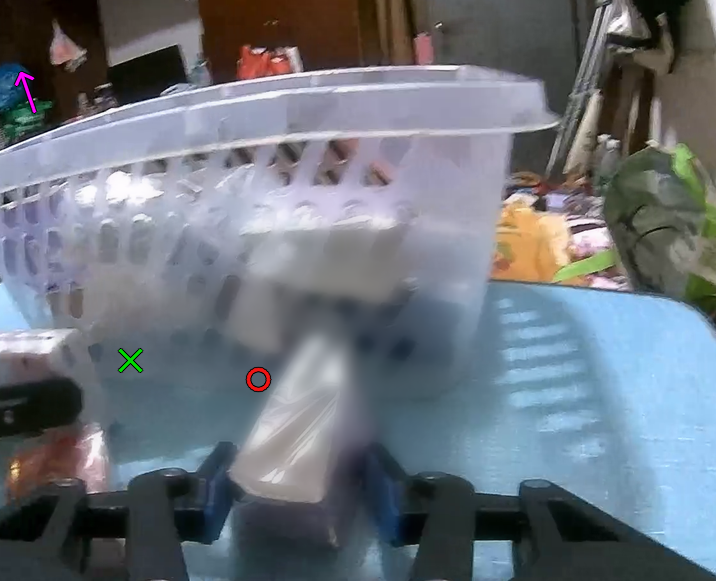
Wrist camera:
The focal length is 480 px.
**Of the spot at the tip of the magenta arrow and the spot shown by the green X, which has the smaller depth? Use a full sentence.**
Of the spot shown by the green X and the spot at the tip of the magenta arrow, the one nearer the lens is the spot shown by the green X.

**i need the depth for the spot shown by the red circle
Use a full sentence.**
The camera is separated from the spot shown by the red circle by 0.208 m.

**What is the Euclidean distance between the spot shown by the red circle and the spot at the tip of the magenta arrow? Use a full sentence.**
A straight line from the spot shown by the red circle to the spot at the tip of the magenta arrow would be 3.222 m long.

